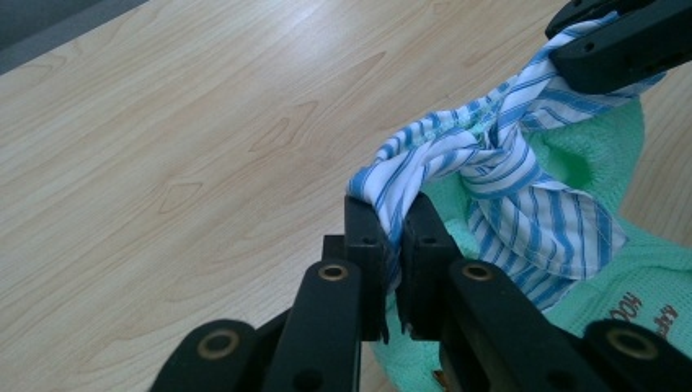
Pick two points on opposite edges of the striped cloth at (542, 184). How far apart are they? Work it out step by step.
Actual span ≈ 6.0 cm
Endpoints: (478, 99), (603, 265)
Apparent span = √((603 - 478)² + (265 - 99)²) = 208 px
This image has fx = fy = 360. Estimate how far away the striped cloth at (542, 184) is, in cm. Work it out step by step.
Depth = focal length · actual span / apparent span = 360 · 6.0 / 208 = 10.4 cm
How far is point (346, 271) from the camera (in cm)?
7.2
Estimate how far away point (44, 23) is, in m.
0.91
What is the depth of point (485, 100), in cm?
10.3
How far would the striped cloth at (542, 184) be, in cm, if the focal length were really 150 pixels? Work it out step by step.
Depth = focal length · actual span / apparent span = 150 · 6.0 / 208 = 4.3 cm
